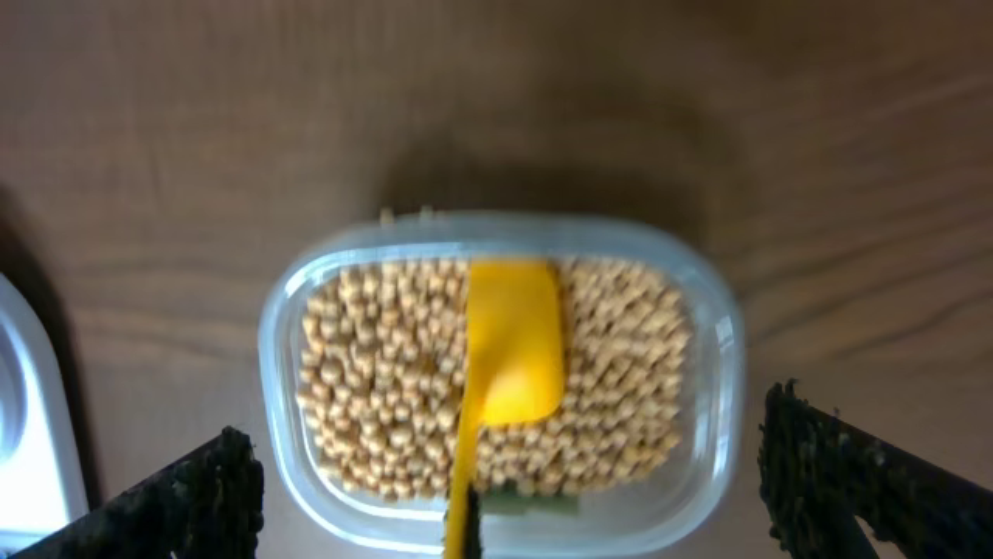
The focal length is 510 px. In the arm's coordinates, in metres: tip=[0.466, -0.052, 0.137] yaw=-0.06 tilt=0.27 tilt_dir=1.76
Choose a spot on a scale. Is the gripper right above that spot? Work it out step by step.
Scale: pixel (42, 489)
Spot straight below the gripper: (507, 347)
Offset right in the picture: about -0.243 m
Offset up in the picture: about -0.104 m
Picture right, in the arm's axes = (cos(yaw), sin(yaw)) = (cos(-0.06), sin(-0.06)) = (0.998, -0.060)
Picture up, in the arm's axes = (-sin(yaw), cos(yaw)) = (0.060, 0.998)
Move = offset right * picture right + offset up * picture up = -0.243 * (0.998, -0.060) + (-0.104) * (0.060, 0.998) = (-0.249, -0.089) m
Goal = tip + move = (0.466, -0.052) + (-0.249, -0.089) = (0.217, -0.141) m
Length of the move = sqrt((-0.249)^2 + (-0.089)^2) = 0.264 m
Lined up (within 0.02 m)? 0.264 >= 0.02, so no
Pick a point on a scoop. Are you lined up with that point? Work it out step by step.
Scoop: pixel (515, 374)
Spot straight below the gripper: (507, 347)
Offset right in the picture: about 0.003 m
Offset up in the picture: about -0.010 m
Picture right, in the arm's axes = (cos(yaw), sin(yaw)) = (cos(-0.06), sin(-0.06)) = (0.998, -0.060)
Picture up, in the arm's axes = (-sin(yaw), cos(yaw)) = (0.060, 0.998)
Move = offset right * picture right + offset up * picture up = 0.003 * (0.998, -0.060) + (-0.010) * (0.060, 0.998) = (0.002, -0.010) m
Goal = tip + move = (0.466, -0.052) + (0.002, -0.010) = (0.468, -0.062) m
Length of the move = sqrt(0.002^2 + (-0.010)^2) = 0.010 m
Lined up (within 0.02 m)? 0.010 < 0.02, so yes
